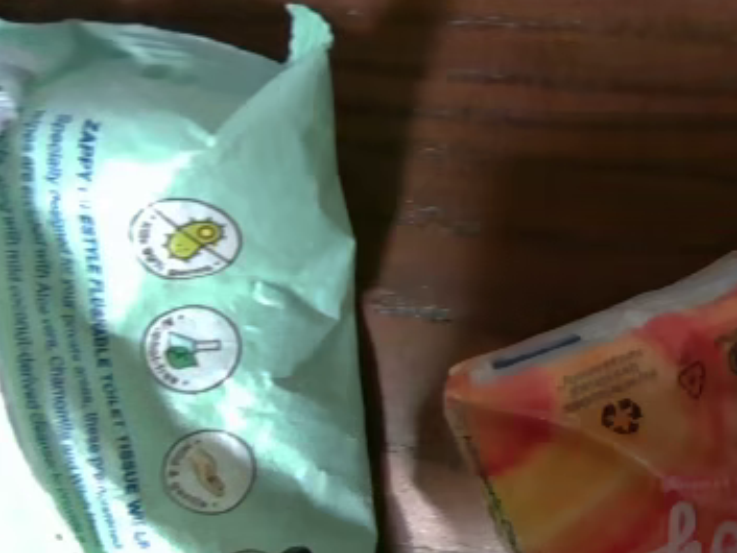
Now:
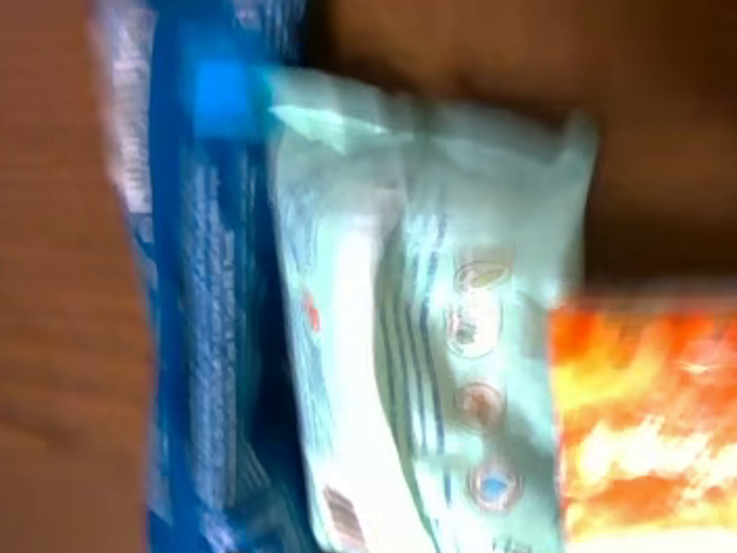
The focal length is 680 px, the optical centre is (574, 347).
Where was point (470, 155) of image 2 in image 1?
moved
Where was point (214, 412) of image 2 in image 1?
out of view
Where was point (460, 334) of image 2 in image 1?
moved
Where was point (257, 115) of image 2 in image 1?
out of view
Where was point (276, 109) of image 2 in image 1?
out of view
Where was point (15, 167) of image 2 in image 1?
out of view
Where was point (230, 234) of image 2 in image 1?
out of view
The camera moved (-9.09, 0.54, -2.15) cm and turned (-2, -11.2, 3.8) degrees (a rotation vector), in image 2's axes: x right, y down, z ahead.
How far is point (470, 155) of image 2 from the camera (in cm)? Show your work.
Match in image 1: it moved, so can't triangulate
Estimated depth ≈ 14.1 cm
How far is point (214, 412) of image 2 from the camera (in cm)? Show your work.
Match in image 1: out of view, so can't triangulate
Estimated depth ≈ 15.8 cm
